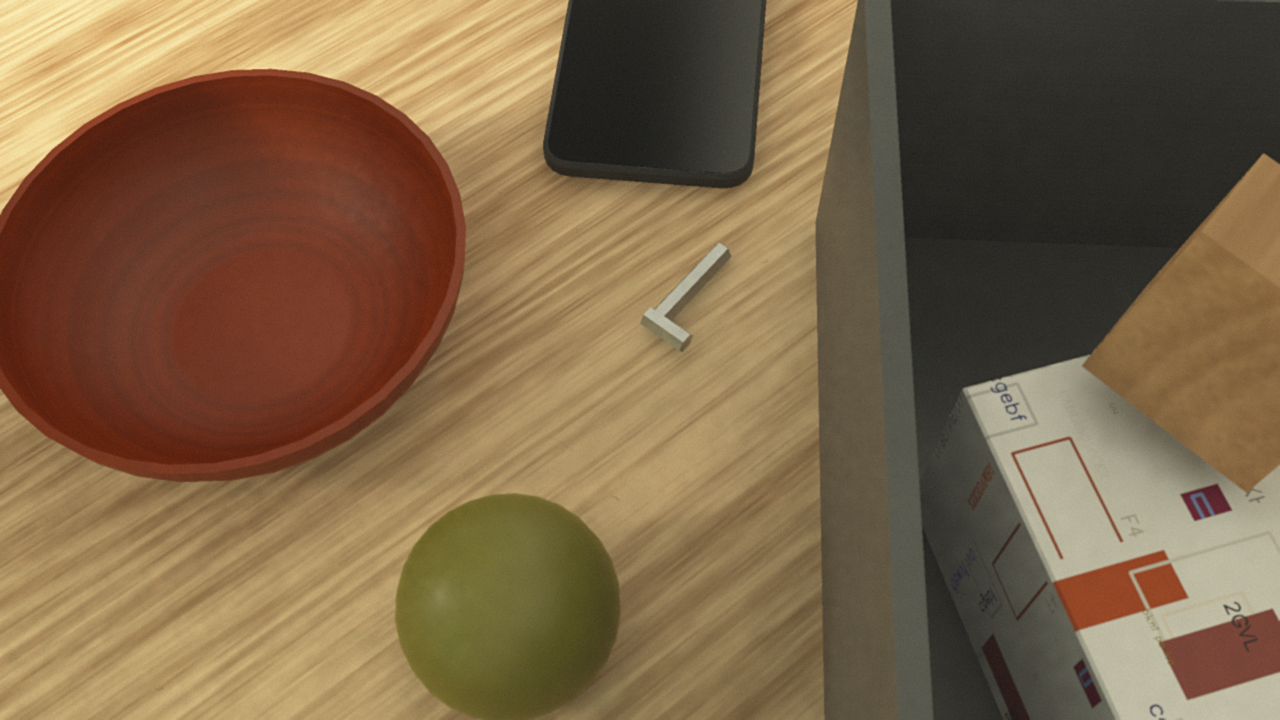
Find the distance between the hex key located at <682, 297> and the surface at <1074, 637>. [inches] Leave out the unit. 7.1
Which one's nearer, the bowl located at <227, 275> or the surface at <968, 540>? surface at <968, 540>
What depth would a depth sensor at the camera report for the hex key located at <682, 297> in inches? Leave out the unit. 17.0
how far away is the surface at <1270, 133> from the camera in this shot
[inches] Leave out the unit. 15.3
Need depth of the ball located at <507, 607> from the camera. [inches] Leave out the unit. 12.7
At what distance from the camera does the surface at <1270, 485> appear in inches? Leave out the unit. 12.5
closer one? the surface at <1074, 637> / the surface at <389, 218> surface at <1074, 637>
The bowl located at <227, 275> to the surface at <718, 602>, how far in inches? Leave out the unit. 8.1
